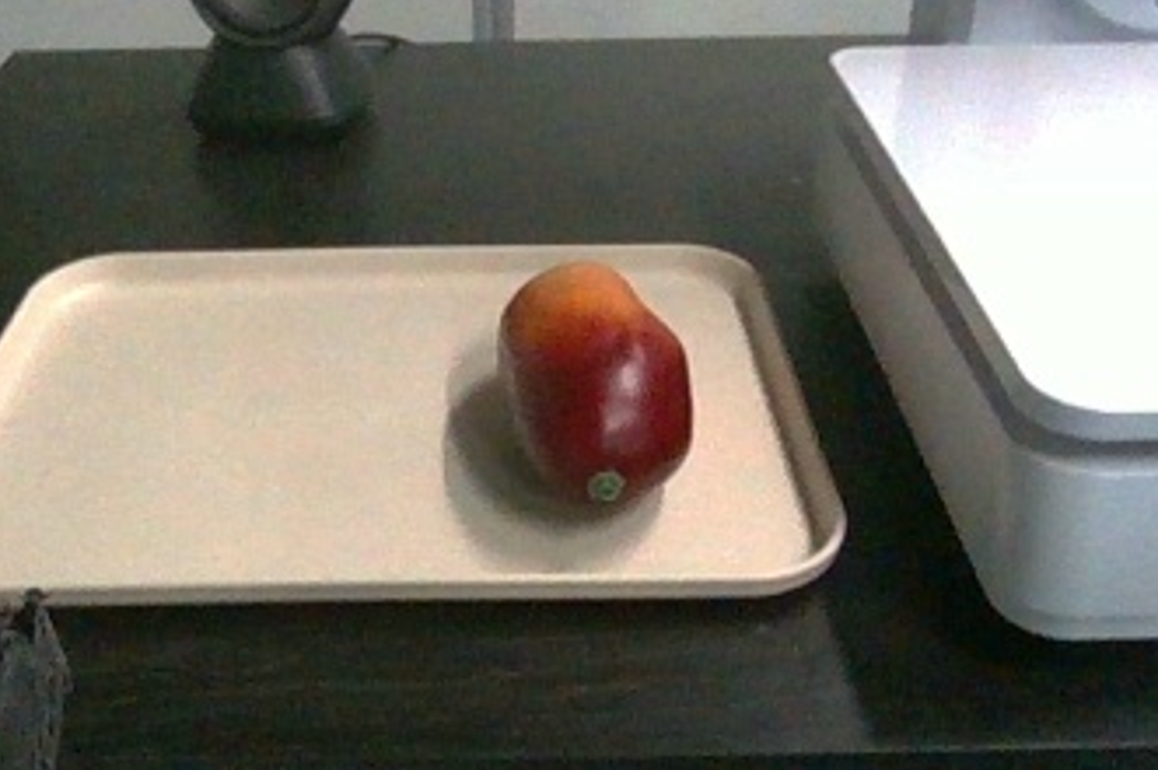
Left/right direction to push the dark red mango to the round black barcode scanner: left.
To be in the horizontal centre of the wrist-camera image, the beige tray near <229, 439> would need to be nudged to the right.
The vertical direction in the picture that takes the dark red mango to the round black barcode scanner is up.
versus the round black barcode scanner, the dark red mango in camera depth: closer
Sliding the beige tray near <229, 439> over to the round black barcode scanner would move it in the image in this vertical direction: up.
